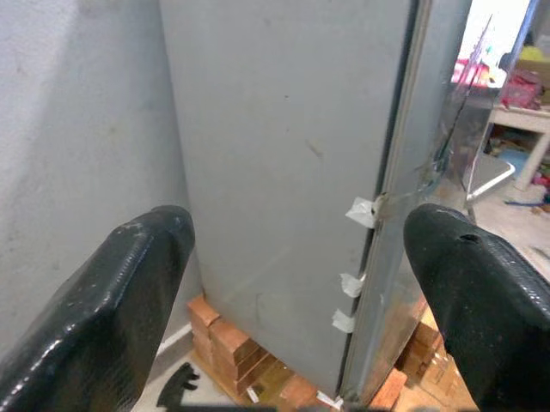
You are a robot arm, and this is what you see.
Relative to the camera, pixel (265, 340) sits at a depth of 71cm.
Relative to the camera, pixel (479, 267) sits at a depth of 7cm.
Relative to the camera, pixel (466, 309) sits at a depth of 7cm.
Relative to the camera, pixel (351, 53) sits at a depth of 34cm.
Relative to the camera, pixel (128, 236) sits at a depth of 7cm.
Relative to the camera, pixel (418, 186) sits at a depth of 36cm.
